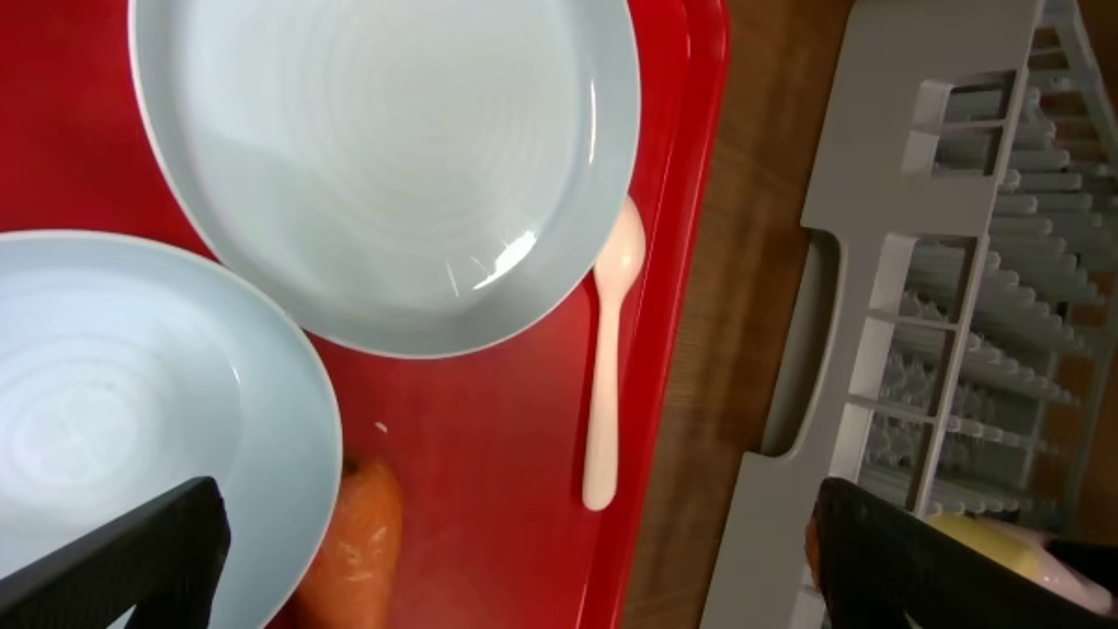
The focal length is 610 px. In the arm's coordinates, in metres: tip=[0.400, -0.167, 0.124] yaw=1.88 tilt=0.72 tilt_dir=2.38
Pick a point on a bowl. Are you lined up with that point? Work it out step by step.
Bowl: at (127, 378)
Spot straight below the gripper: (330, 387)
Gap right in the image ≈ -0.044 m
Gap up in the image ≈ -0.002 m
Image right, in the arm's axes = (cos(yaw), sin(yaw)) = (cos(1.88), sin(1.88)) = (-0.304, 0.953)
Image up, in the arm's axes = (-sin(yaw), cos(yaw)) = (-0.953, -0.304)
Move = gap right × image right + gap up × image up = -0.044 × (-0.304, 0.953) + (-0.002) × (-0.953, -0.304) = (0.015, -0.041) m
New position = tip + move = (0.400, -0.167) + (0.015, -0.041) = (0.415, -0.208) m
Length of the move = √(0.015² + (-0.041)²) = 0.044 m
Lined up (within 0.02 m)? 0.044 ≥ 0.02, so no
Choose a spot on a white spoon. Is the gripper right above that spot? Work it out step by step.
White spoon: at (620, 259)
Spot straight below the gripper: (330, 387)
Gap right in the image ≈ 0.153 m
Gap up in the image ≈ 0.026 m
Image right, in the arm's axes = (cos(yaw), sin(yaw)) = (cos(1.88), sin(1.88)) = (-0.304, 0.953)
Image up, in the arm's axes = (-sin(yaw), cos(yaw)) = (-0.953, -0.304)
Move = gap right × image right + gap up × image up = 0.153 × (-0.304, 0.953) + 0.026 × (-0.953, -0.304) = (-0.071, 0.138) m
New position = tip + move = (0.400, -0.167) + (-0.071, 0.138) = (0.329, -0.029) m
Length of the move = √((-0.071)² + 0.138²) = 0.155 m
Lined up (within 0.02 m)? 0.155 ≥ 0.02, so no
